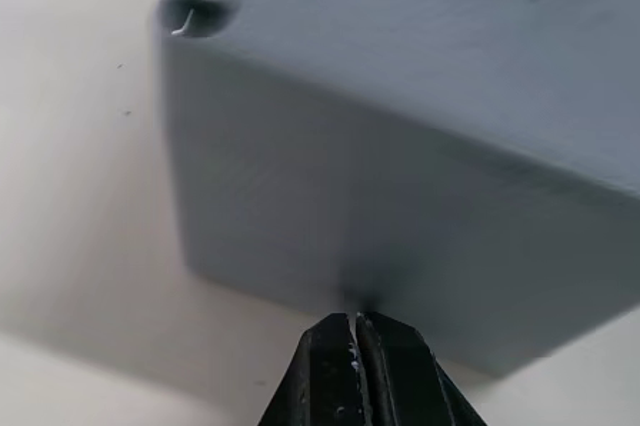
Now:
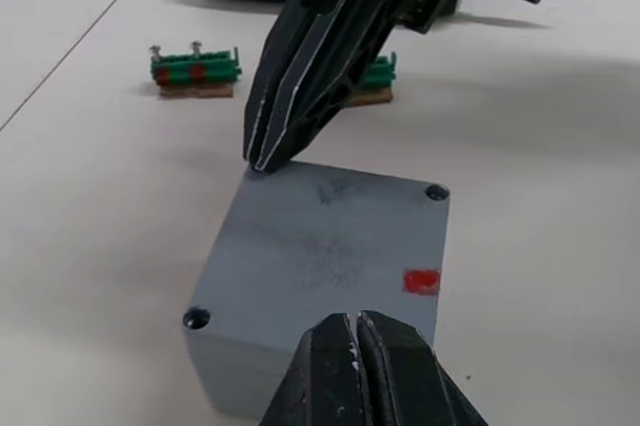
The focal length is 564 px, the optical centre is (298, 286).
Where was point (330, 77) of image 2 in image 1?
out of view
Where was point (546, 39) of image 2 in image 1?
out of view
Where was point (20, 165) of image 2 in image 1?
out of view
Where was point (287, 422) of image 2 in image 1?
on the gripper
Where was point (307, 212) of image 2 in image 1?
out of view
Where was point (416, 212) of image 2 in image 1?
out of view
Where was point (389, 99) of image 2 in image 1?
out of view
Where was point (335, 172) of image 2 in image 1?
out of view
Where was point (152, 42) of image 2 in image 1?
out of view
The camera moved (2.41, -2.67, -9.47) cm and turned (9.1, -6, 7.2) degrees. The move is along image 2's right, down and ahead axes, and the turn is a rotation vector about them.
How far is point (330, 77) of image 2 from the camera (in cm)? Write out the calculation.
Match in image 1: out of view, so can't triangulate
Estimated depth ≈ 17.6 cm
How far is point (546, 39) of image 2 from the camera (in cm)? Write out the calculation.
Match in image 1: out of view, so can't triangulate
Estimated depth ≈ 35.4 cm
